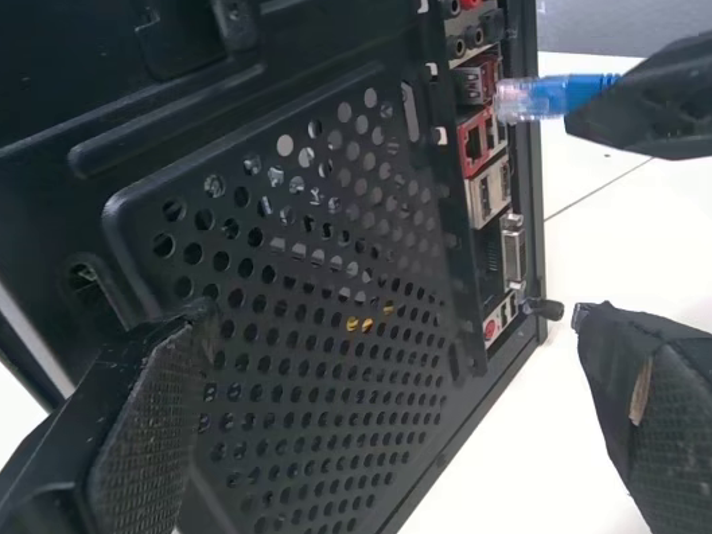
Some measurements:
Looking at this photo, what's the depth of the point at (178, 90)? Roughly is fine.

4 in

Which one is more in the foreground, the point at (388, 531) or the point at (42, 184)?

the point at (42, 184)

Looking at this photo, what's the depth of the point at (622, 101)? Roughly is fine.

5 in

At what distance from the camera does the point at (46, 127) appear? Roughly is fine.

4 in

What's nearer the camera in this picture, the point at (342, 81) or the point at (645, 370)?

the point at (645, 370)

